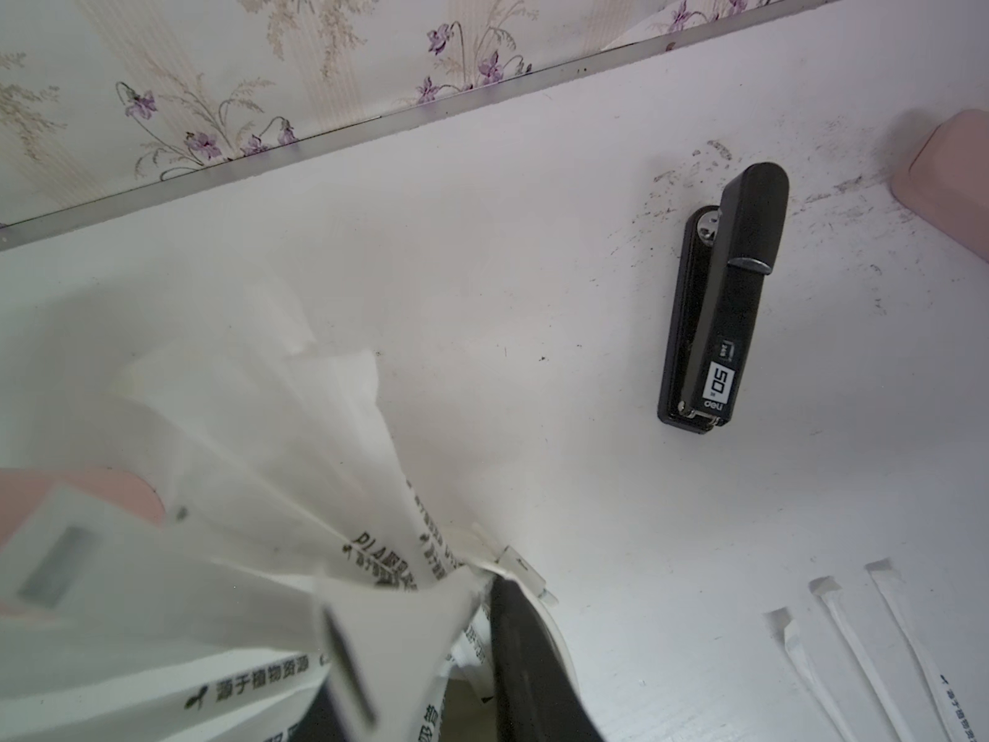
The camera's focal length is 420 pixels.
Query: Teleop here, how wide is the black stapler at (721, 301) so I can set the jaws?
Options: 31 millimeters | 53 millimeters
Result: 53 millimeters
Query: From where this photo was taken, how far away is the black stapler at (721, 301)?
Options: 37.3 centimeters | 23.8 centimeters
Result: 23.8 centimeters
